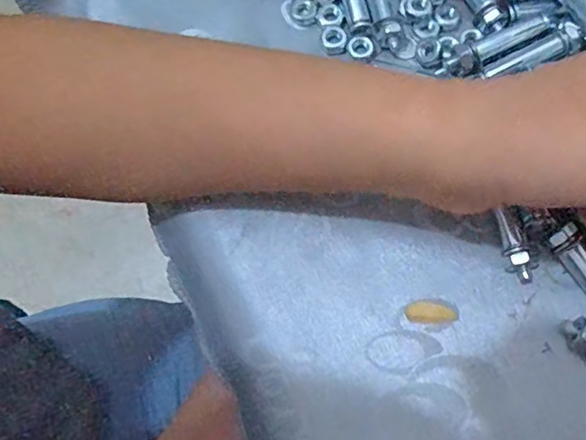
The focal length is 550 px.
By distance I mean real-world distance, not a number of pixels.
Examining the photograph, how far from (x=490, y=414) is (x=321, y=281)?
3.44 inches

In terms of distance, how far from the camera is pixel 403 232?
244 millimetres

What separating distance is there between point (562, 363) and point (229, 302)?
0.475ft

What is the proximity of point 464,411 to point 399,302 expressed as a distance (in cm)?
4.9

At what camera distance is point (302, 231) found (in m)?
0.248

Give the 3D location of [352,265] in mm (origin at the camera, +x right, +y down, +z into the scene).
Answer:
(27, 19, 243)

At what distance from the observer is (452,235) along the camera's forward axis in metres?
0.240

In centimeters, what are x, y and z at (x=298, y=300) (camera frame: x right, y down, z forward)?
(0.4, 3.4, 24.4)

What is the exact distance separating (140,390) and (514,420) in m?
0.279

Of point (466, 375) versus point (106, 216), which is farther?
point (106, 216)

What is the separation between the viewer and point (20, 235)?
3.495ft

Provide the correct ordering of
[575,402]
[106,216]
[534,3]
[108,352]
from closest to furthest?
[575,402], [534,3], [108,352], [106,216]

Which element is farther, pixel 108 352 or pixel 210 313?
pixel 108 352

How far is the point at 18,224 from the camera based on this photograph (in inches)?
41.75

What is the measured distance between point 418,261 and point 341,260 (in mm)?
34

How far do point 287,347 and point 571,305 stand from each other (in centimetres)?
12.3

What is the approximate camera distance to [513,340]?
227 mm

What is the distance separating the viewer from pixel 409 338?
23.2 centimetres

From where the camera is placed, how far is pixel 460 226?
240mm

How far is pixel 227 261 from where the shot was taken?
25.3cm

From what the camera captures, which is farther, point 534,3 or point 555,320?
point 534,3

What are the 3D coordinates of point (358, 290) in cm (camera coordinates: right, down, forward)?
(2.9, 3.0, 24.0)

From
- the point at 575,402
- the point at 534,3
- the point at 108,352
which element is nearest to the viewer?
the point at 575,402
